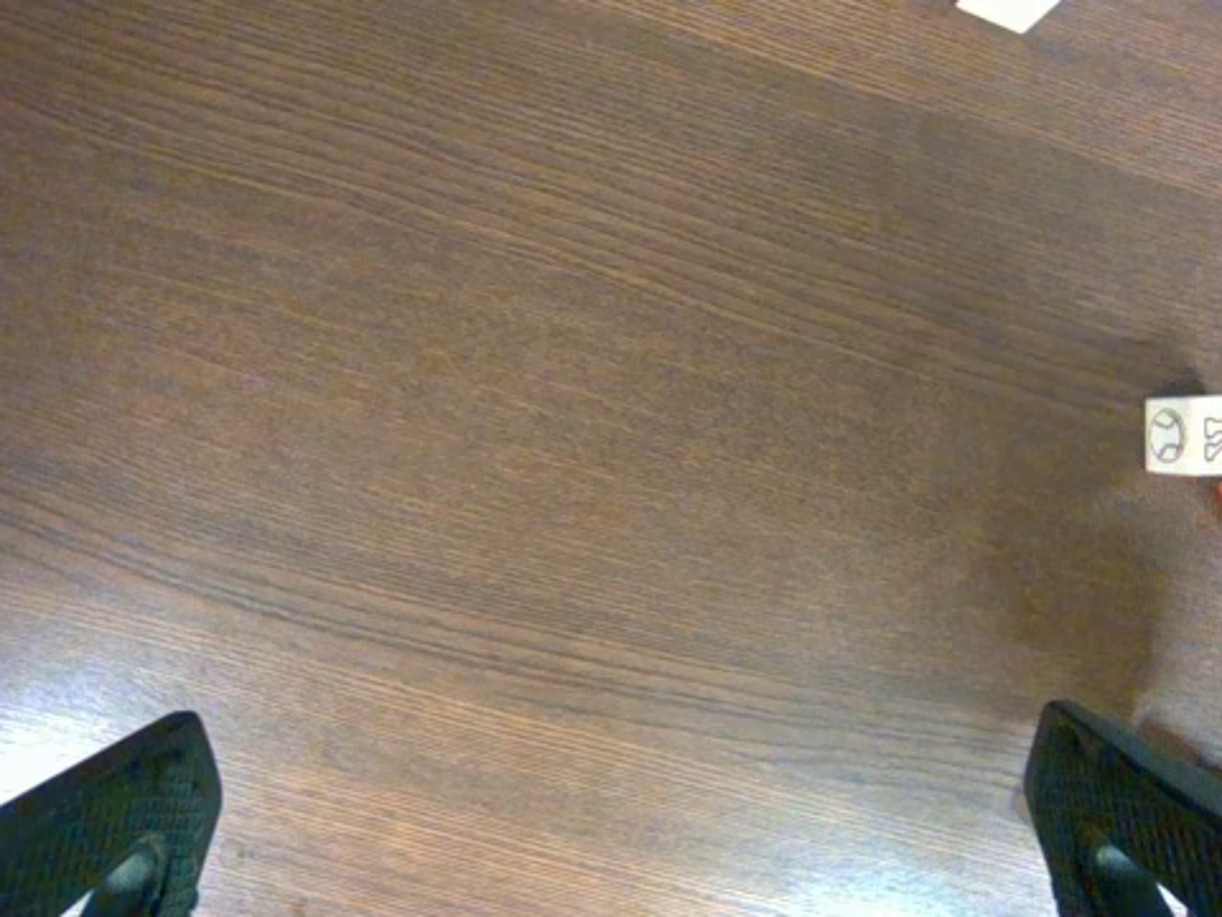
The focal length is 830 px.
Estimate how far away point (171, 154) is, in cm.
31.7
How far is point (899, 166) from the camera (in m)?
0.333
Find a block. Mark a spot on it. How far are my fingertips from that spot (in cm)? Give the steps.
Where the fingertips would meet: pixel (620, 753), depth ≈ 9.5 cm
Block: pixel (1213, 429), depth ≈ 31.3 cm
Ahead = object depth - fingertip depth = 31.3 - 9.5 = 21.8 cm
Right of the fingertips ≈ 22.5 cm
Down from the fingertips ≈ -4.6 cm
Distance = √(ahead² + right² + down²) = √(21.8² + 22.5² + (-4.6)²) = 31.7 cm
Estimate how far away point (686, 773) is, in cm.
33.6
